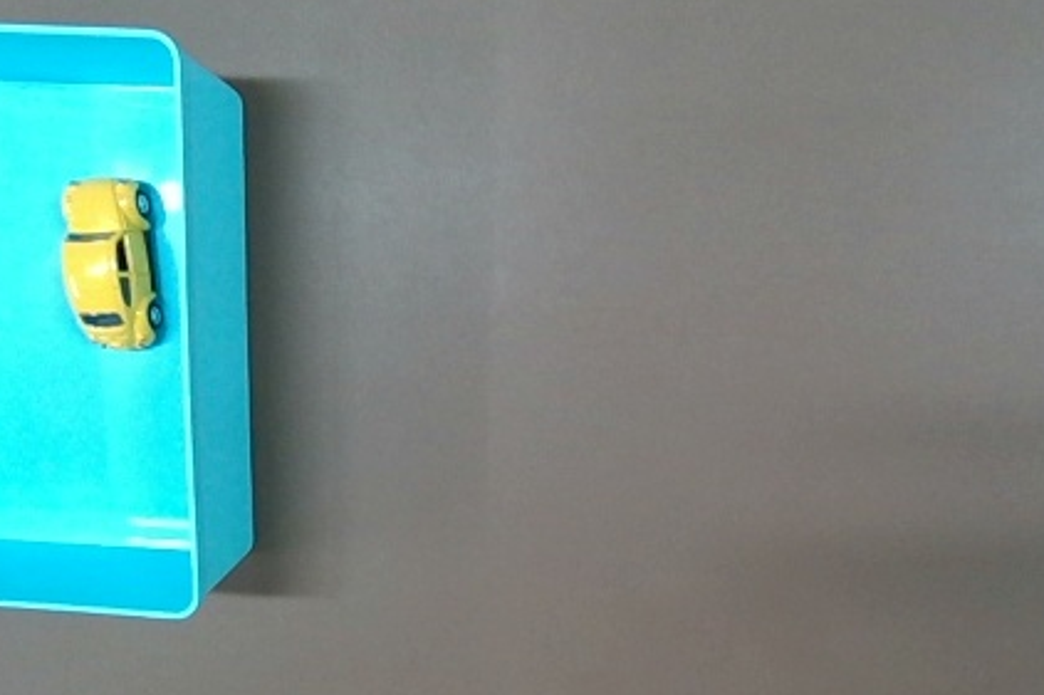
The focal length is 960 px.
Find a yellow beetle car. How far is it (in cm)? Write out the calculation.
Location: (107, 265)
Edge pixels: (102, 178), (118, 348)
Size in the image = √((118 − 102)² + (348 − 178)²) = 171 px
Physical size ≈ 10.3 cm
Depth = focal length × physical size ÷ size in the image = 960 × 10.3 ÷ 171 = 57.8 cm
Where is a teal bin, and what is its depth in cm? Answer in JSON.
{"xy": [18, 463], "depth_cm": 64.4}
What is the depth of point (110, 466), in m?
0.641
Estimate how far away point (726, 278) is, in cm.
60.2
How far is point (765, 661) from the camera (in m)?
0.648
